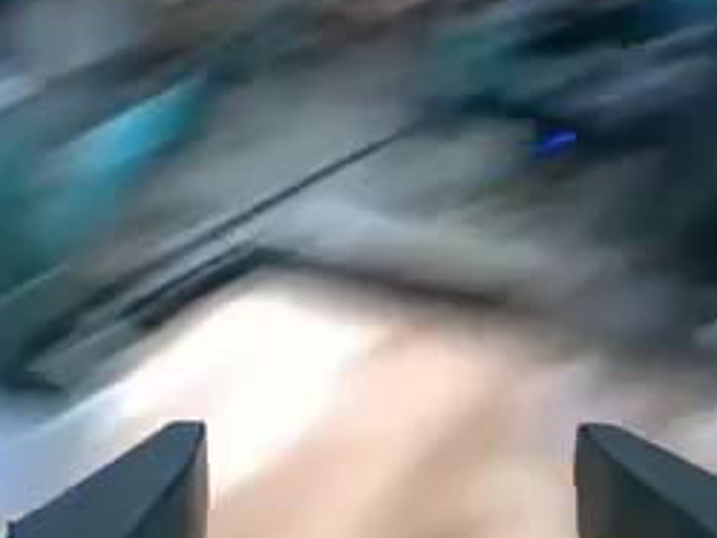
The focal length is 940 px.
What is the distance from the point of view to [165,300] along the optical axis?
69.3cm

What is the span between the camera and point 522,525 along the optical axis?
1.582ft

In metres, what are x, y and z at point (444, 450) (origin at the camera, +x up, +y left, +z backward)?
(-0.106, -0.049, -0.542)

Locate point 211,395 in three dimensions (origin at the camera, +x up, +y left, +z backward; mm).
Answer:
(-78, 92, -571)

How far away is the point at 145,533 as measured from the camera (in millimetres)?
78

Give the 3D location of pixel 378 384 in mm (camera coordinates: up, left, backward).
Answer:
(-76, -12, -613)

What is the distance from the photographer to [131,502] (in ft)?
0.27

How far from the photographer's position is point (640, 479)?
0.09 metres

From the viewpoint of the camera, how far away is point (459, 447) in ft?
1.80

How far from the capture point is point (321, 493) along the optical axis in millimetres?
483

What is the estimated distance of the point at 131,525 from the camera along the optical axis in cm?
7.6

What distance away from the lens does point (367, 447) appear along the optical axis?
0.53 metres
